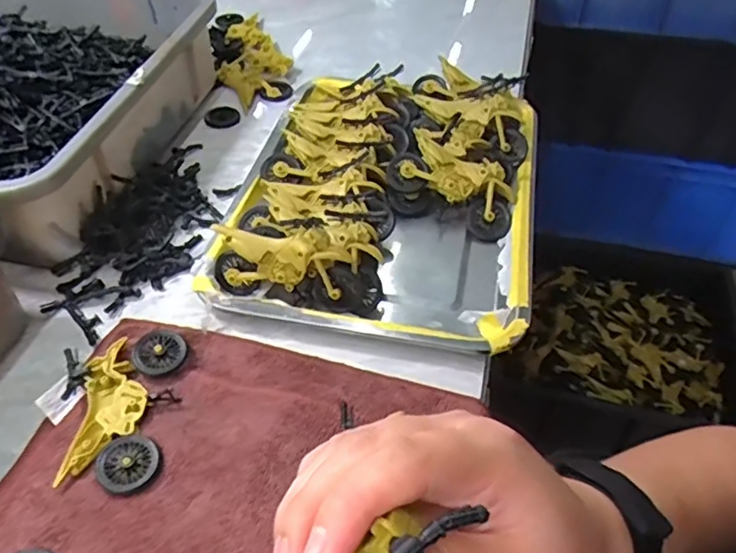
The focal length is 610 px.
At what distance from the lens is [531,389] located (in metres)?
1.108

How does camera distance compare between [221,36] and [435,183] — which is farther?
[221,36]

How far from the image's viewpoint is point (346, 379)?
43.3 cm

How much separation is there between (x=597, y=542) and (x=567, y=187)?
3.793 ft

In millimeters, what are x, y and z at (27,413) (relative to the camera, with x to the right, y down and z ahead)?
(-233, 94, 416)

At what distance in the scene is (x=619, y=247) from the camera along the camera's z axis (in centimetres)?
132.9

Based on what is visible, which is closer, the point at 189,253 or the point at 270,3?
the point at 189,253

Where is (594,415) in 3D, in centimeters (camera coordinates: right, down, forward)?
(40.6, 24.8, 108.8)

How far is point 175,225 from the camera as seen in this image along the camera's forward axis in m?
0.540

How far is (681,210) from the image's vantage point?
1281mm

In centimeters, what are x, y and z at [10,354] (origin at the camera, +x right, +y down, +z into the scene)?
(-26.7, 5.8, 45.3)

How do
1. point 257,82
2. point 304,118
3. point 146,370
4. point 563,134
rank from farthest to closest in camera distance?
point 563,134 > point 257,82 > point 304,118 > point 146,370

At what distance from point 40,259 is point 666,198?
1.173m

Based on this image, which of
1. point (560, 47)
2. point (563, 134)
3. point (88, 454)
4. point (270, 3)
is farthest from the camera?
point (563, 134)

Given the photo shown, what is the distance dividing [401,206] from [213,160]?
0.207 m

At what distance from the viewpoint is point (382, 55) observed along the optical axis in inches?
30.28

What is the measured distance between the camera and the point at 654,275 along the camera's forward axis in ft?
4.268

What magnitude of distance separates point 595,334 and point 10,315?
1.016 m

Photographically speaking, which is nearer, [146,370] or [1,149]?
[146,370]

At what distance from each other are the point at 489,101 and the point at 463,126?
3.2cm

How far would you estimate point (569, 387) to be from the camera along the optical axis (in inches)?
44.06

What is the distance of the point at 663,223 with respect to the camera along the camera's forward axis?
1.327 meters

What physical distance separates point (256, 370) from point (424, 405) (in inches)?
4.82
